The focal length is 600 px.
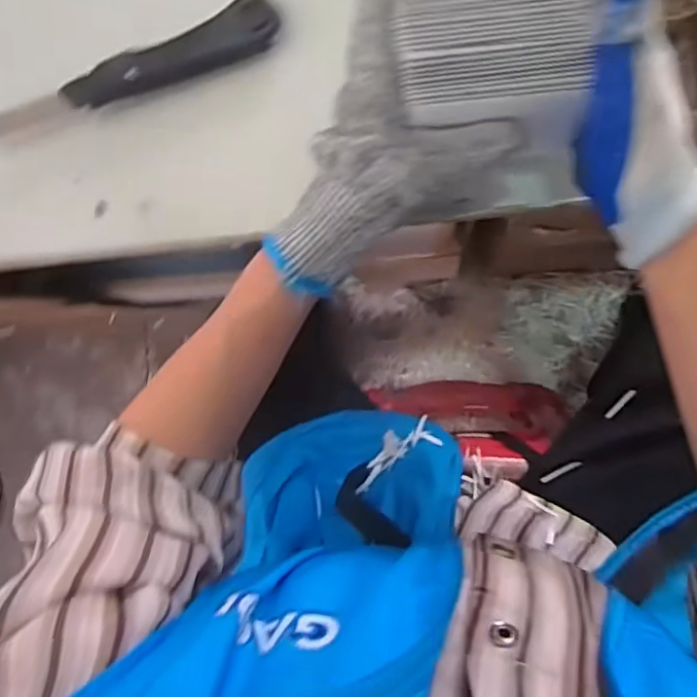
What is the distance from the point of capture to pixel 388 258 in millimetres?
826

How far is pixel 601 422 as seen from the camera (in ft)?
1.868

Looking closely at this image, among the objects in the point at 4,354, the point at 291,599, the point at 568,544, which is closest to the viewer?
the point at 291,599

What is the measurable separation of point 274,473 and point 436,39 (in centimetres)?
39.1

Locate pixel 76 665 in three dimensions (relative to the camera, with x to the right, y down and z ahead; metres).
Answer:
(-0.102, 0.118, 0.225)

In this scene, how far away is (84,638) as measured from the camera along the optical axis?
0.234m

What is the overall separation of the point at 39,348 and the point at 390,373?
72.9 cm

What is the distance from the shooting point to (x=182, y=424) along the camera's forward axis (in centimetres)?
34.4

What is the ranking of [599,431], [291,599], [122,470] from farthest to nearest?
[599,431], [122,470], [291,599]

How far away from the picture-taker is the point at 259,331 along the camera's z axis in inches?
13.12

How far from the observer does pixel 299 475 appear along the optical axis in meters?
0.546

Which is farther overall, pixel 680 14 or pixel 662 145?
pixel 680 14

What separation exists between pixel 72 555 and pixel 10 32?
4.218ft

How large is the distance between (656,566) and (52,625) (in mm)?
381

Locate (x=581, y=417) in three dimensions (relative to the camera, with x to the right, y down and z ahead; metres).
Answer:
(0.225, 0.066, 0.589)

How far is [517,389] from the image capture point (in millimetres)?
1019

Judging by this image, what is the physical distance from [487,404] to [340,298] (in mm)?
337

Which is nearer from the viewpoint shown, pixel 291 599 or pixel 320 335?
pixel 291 599

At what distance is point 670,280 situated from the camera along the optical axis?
300 millimetres

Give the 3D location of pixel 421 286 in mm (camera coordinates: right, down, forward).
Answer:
(135, -115, 1104)

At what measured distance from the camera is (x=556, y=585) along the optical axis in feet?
0.977

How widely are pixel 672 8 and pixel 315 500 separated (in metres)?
1.027

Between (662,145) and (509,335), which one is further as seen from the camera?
(509,335)
